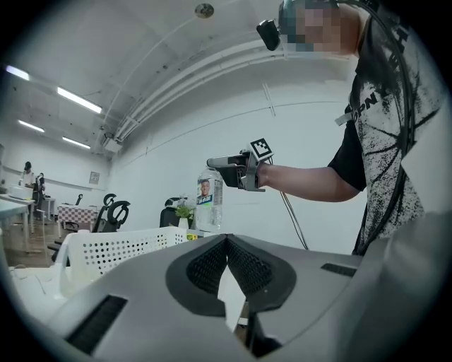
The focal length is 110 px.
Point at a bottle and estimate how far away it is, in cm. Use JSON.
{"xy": [210, 201], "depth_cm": 27.0}
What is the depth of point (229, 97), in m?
1.37
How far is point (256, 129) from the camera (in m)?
1.13
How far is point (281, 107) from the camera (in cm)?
104.2
